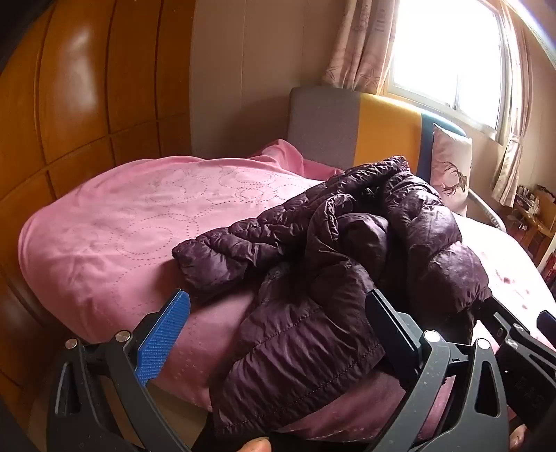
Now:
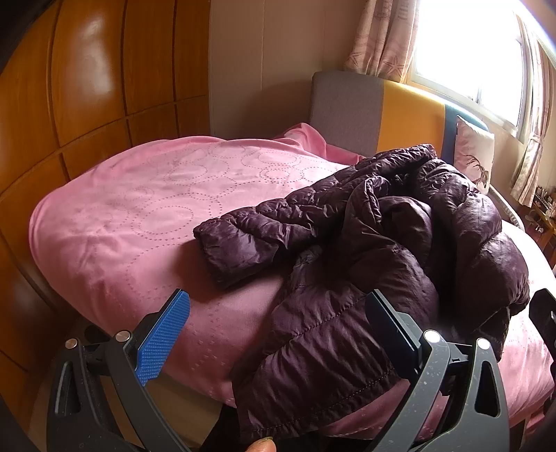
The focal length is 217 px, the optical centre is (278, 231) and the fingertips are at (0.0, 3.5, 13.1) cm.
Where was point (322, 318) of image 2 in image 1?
[281, 328]
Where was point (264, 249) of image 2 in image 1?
[235, 267]
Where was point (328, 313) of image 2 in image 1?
[286, 324]
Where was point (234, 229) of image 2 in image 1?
[207, 250]
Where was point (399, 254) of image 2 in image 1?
[351, 270]
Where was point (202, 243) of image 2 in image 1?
[179, 263]
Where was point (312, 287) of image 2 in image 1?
[276, 301]
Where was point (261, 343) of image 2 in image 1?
[232, 352]
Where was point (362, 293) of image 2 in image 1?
[319, 306]
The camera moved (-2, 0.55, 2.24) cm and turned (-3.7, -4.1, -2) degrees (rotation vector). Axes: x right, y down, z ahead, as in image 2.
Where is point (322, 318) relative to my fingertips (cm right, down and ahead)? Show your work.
Match in image 1: (281, 328)
Lens distortion: too large to triangulate
Depth by eye ≈ 14.5 cm
Right of the camera ≈ 3.2 cm
Down from the camera ≈ 6.3 cm
Offset = (right, down, depth) - fingertips = (3.2, 6.3, 14.5) - (0.0, 3.5, 13.1) = (3.2, 2.8, 1.4) cm
Between the fingers? no
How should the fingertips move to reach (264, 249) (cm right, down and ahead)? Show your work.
Match in image 1: (235, 267)
Lens distortion: too large to triangulate
Depth by eye ≈ 24.3 cm
Right of the camera = (x - centre x) · depth / focal length = (264 - 278) · 24.3 / 217 = -1.6 cm
Down from the camera = (y - centre y) · depth / focal length = (249 - 231) · 24.3 / 217 = 2.0 cm
Offset = (right, down, depth) - fingertips = (-1.6, 2.0, 24.3) - (0.0, 3.5, 13.1) = (-1.6, -1.5, 11.2) cm
Between the fingers? no
